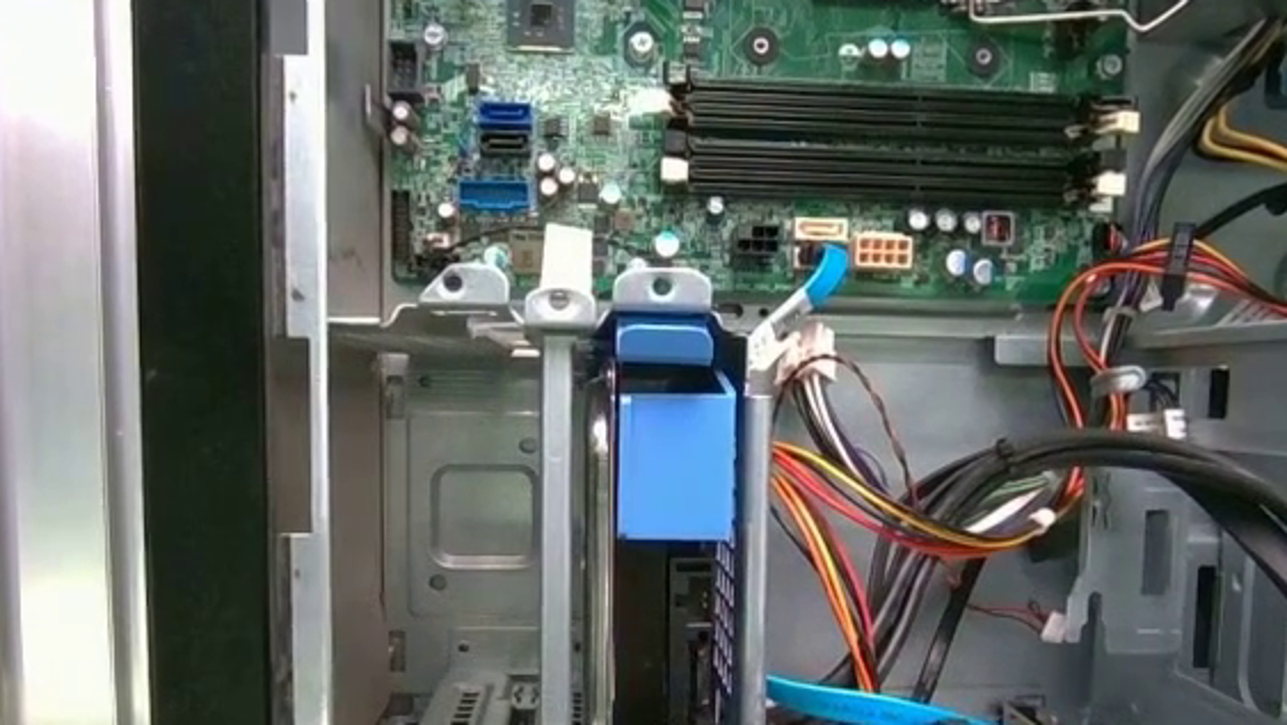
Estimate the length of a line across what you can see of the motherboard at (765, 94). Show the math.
Physical size ≈ 23.6 cm
Endpoints: (387, 89), (1118, 99)
Apparent size = √((1118 − 387)² + (99 − 89)²) = 731 px
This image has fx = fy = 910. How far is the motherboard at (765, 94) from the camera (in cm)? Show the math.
Depth = focal length × physical size ÷ apparent size = 910 × 23.6 ÷ 731 = 29.4 cm
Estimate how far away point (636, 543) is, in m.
0.166
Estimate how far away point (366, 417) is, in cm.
28.4
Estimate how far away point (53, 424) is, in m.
0.306
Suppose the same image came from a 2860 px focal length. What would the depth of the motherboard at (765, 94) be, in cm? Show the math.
Depth = focal length × physical size ÷ apparent size = 2860 × 23.6 ÷ 731 = 92.3 cm
